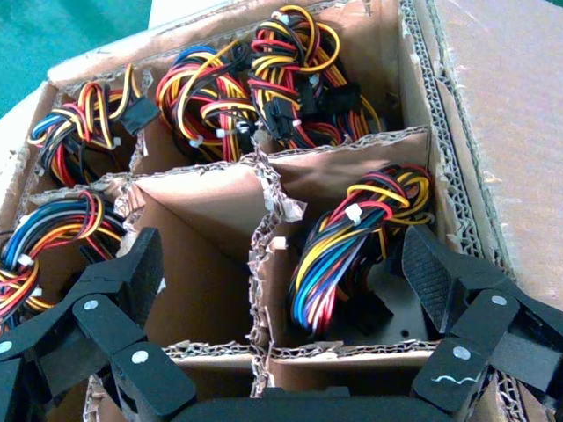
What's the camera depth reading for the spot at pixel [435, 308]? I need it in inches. Roughly 5.1 inches.
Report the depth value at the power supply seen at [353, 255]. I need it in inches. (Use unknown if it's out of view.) 6.0 inches or so.
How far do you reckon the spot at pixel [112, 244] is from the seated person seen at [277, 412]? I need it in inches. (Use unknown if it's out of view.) unknown
